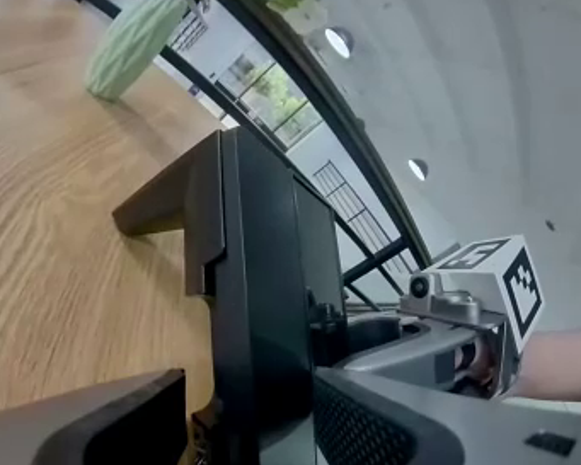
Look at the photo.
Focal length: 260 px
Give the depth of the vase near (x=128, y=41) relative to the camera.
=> It's 175 mm away.
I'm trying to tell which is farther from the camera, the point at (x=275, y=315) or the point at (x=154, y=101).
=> The point at (x=154, y=101) is deeper.
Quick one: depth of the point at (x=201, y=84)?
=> Maybe 561 mm.
